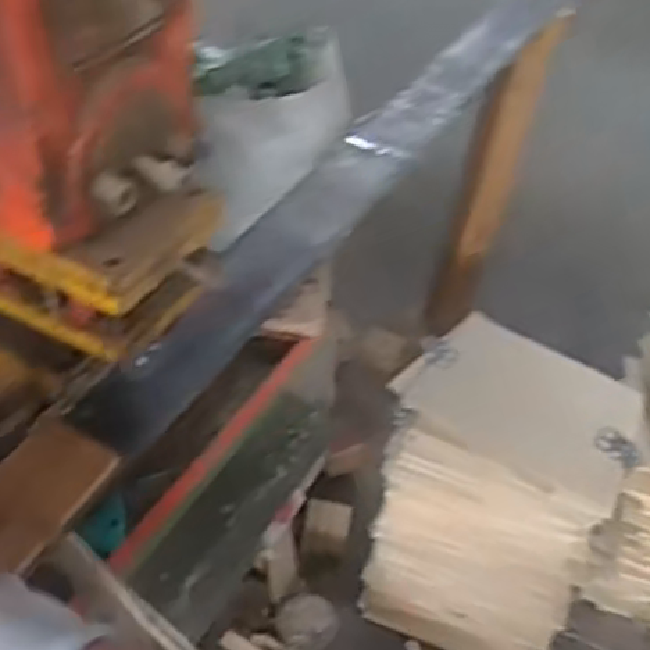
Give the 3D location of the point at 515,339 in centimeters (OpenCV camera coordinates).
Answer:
(33.2, 2.7, 157.6)

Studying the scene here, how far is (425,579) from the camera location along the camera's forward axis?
5.364 ft

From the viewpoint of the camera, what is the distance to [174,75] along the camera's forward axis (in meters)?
0.75

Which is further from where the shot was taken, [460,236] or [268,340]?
[460,236]

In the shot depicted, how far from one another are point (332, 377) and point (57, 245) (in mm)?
1439

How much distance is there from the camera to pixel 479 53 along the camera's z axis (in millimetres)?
1531

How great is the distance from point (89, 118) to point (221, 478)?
1.428 ft

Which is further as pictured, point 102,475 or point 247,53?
point 247,53

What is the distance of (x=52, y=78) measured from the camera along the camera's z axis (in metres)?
0.62

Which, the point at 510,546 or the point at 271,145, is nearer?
the point at 510,546

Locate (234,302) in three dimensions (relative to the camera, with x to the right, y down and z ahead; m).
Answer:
(-0.098, -0.024, 0.944)

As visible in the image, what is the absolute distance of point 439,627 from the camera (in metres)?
1.68

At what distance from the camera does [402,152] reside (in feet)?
4.13

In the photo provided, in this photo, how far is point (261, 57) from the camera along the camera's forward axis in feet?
6.14

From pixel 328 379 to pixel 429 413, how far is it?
2.089 ft

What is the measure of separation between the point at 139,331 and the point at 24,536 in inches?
8.18

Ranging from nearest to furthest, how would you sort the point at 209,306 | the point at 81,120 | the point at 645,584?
the point at 81,120, the point at 209,306, the point at 645,584

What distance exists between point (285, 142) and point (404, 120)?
0.50 metres

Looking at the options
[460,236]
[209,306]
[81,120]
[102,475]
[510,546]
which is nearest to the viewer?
[81,120]

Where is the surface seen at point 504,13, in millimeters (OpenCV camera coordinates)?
(368, -642, 1911)

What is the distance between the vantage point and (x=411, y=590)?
1668 mm

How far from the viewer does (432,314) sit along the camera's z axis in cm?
222.9

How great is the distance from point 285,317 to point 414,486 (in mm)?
580
